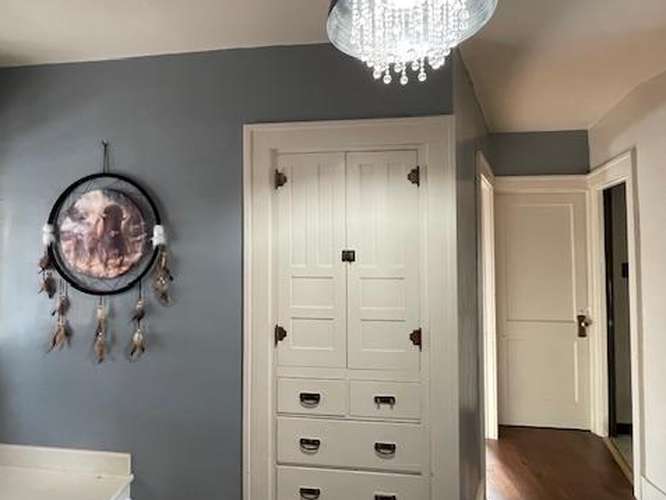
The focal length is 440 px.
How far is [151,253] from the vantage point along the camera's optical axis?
201cm

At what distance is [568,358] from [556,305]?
0.43 m

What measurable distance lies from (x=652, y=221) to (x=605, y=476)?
1.69m

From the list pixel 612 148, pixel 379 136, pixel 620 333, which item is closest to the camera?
pixel 379 136

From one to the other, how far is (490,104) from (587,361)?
2210 mm

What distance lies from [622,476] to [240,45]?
3.49 metres

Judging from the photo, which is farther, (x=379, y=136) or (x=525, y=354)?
(x=525, y=354)

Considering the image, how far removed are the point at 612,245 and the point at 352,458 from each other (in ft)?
9.35

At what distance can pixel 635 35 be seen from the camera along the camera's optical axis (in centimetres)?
202

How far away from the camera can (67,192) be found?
2029mm

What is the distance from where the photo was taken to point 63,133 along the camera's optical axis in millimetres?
2055

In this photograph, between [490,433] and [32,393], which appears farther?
[490,433]

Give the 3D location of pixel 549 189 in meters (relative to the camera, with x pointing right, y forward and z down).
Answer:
(1.70, 3.65, -0.49)

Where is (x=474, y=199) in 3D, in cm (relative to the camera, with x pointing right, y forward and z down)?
(76, 249, -28)

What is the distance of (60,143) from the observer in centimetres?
206

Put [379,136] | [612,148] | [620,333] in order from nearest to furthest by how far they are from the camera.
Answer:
1. [379,136]
2. [612,148]
3. [620,333]

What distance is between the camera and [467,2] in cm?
98

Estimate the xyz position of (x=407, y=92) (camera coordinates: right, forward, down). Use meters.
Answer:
(0.31, 1.91, -0.68)

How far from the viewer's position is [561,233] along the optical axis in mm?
3708

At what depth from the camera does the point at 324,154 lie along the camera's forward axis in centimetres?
195

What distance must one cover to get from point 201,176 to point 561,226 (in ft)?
9.74

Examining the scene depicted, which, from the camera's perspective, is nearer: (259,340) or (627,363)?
(259,340)

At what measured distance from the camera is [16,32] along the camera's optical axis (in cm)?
176
